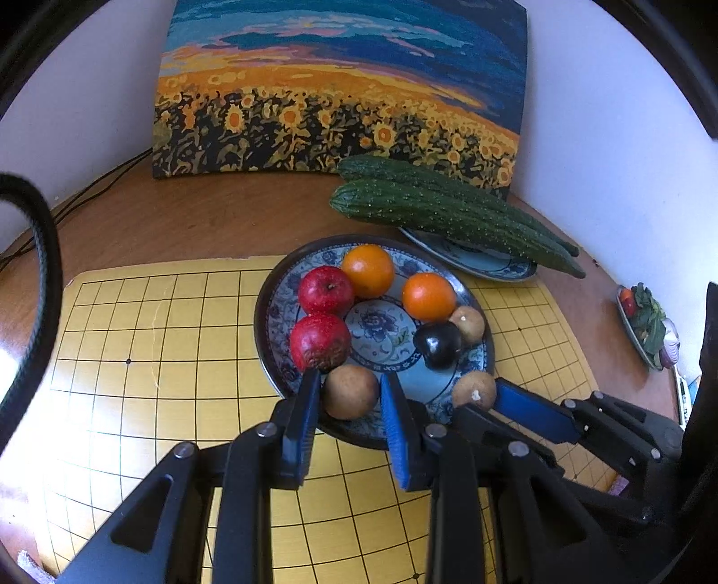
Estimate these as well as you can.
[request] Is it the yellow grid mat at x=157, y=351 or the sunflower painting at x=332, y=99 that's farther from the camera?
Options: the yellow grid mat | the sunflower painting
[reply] the sunflower painting
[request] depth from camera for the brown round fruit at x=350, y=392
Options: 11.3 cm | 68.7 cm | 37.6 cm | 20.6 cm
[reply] 11.3 cm
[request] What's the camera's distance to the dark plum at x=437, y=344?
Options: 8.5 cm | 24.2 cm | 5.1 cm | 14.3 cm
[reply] 14.3 cm
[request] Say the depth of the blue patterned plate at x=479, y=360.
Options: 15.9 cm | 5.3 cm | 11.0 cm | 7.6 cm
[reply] 15.9 cm
